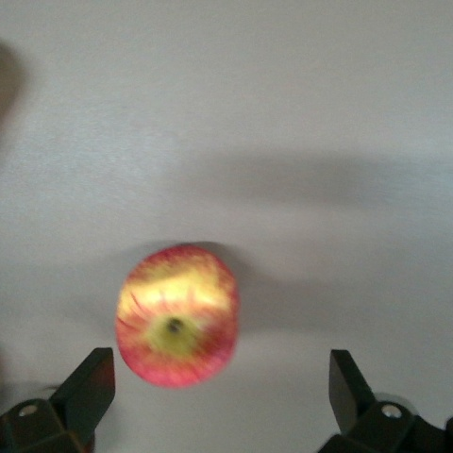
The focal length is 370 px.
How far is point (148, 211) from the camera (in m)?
0.233
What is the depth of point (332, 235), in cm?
24.1
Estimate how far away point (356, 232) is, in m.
0.241
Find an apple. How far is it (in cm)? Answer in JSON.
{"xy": [177, 309], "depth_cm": 18.1}
